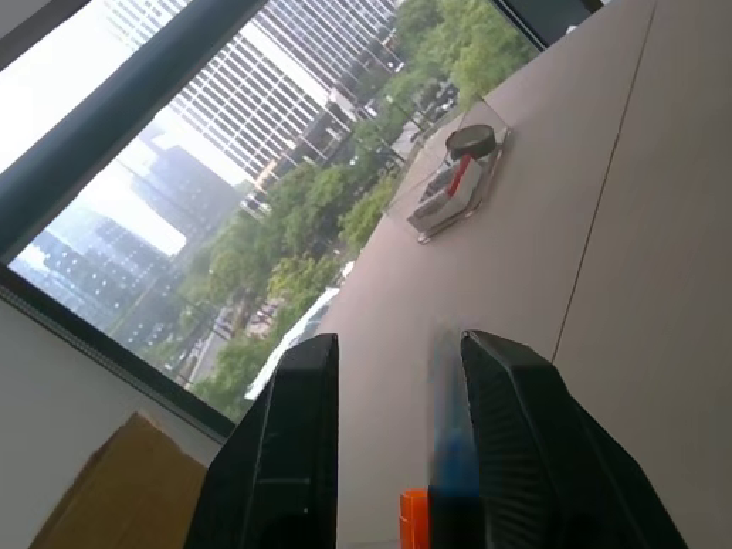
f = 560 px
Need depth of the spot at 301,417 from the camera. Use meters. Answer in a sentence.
Relative to the camera, the spot at 301,417 sits at a depth of 0.069 m.
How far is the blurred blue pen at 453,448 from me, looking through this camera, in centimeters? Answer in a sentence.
The blurred blue pen at 453,448 is at a depth of 9.4 cm.
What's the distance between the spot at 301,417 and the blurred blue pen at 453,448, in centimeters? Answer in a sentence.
The estimated distance from the blurred blue pen at 453,448 to the spot at 301,417 is 3.5 cm.
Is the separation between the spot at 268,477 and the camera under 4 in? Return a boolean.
True
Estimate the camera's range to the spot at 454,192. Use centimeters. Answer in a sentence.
The spot at 454,192 is at a depth of 55.9 cm.
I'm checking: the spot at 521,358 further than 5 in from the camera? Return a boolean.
False
